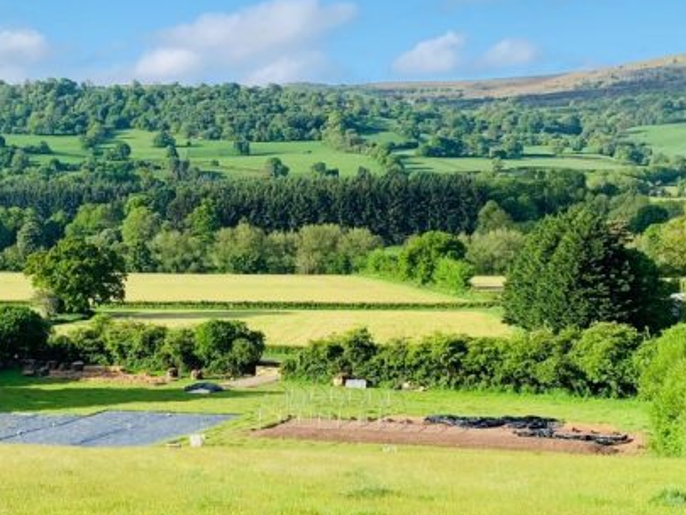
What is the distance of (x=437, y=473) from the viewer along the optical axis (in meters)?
26.6

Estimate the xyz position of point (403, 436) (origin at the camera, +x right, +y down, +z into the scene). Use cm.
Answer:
(254, 784, 4875)

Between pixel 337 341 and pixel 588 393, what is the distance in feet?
51.1

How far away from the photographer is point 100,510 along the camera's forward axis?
15.8 meters

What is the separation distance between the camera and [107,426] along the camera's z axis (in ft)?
174

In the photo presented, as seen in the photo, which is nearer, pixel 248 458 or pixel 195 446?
pixel 248 458

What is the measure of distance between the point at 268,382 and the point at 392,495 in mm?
51753

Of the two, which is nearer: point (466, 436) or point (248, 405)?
point (466, 436)

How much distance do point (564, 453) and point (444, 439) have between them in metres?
6.55

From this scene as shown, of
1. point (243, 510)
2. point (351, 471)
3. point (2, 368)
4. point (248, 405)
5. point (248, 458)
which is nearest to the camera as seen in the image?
point (243, 510)

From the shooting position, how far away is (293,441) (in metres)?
47.6

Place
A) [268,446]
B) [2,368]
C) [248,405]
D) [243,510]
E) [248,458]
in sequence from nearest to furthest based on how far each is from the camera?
[243,510] < [248,458] < [268,446] < [248,405] < [2,368]

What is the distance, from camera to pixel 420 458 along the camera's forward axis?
34294 mm

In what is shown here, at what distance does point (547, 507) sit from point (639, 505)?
5.34ft

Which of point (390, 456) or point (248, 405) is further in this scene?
point (248, 405)

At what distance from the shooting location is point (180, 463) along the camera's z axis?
27248 mm

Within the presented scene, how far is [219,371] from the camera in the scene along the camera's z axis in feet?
242

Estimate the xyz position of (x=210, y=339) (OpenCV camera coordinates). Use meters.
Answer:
(-9.09, 5.65, 73.77)

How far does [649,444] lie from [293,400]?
2422 cm

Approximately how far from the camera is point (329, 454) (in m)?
34.8

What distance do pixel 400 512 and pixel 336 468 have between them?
9817mm

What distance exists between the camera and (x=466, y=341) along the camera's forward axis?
67112mm

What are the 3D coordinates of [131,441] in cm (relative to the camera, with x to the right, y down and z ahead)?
(-942, 821, 4756)
